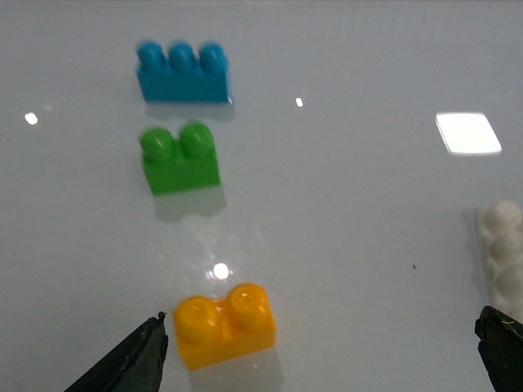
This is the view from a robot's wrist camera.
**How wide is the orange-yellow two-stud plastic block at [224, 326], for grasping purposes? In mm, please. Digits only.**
59

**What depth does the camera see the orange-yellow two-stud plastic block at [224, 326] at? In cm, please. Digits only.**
23.8

